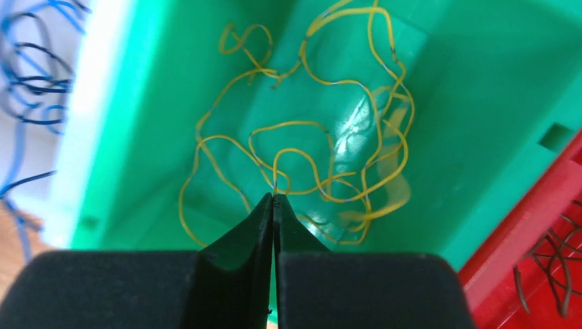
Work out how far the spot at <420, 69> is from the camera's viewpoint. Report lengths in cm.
About 14.5 centimetres.

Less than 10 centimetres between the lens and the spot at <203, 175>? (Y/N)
N.

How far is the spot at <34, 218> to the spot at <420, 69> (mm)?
About 253 millimetres.

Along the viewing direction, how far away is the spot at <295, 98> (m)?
About 0.155 metres.

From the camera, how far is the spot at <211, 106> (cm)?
About 14.8 centimetres.

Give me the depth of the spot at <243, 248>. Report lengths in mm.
About 79 millimetres.

